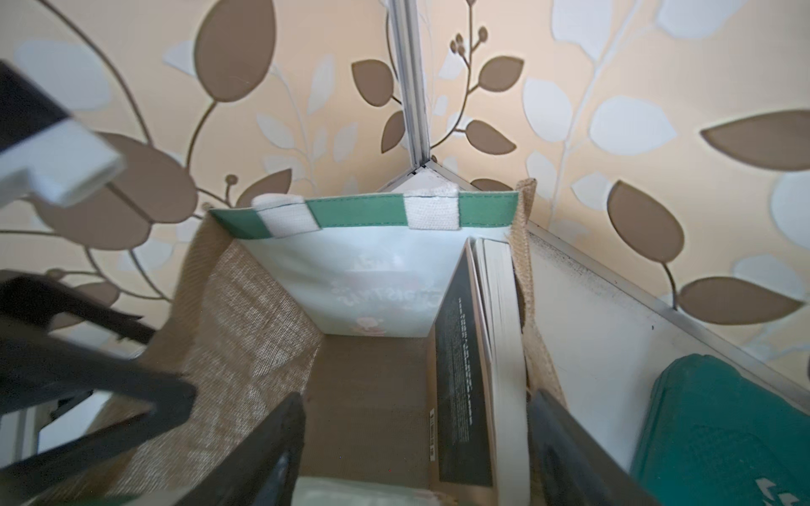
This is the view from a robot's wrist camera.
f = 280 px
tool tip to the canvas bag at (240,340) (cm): 21.9
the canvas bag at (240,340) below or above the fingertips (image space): above
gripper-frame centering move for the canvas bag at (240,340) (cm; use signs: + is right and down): (-15.3, 9.2)
